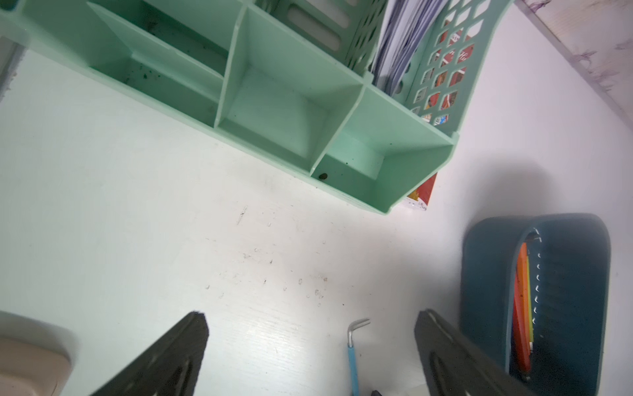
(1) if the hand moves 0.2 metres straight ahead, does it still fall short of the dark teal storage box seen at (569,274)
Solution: no
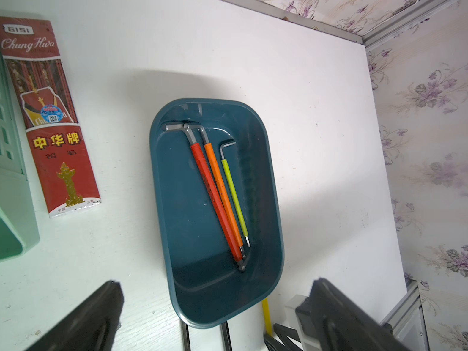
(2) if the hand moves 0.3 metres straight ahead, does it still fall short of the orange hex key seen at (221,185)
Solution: no
